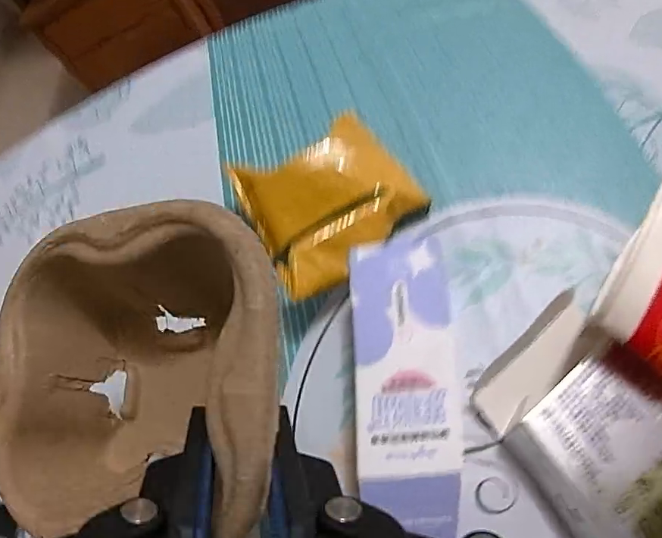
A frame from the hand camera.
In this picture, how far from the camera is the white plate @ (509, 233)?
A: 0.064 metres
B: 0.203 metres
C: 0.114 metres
B: 0.203 metres
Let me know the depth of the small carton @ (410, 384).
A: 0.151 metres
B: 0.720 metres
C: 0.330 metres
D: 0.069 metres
A: 0.151 metres
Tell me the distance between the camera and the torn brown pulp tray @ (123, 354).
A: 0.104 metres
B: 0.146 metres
B: 0.146 metres
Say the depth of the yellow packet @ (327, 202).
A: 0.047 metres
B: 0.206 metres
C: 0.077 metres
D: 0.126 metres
B: 0.206 metres
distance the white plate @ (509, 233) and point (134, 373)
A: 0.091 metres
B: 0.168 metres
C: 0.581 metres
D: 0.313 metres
B: 0.168 metres
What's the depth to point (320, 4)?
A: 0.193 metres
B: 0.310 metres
B: 0.310 metres
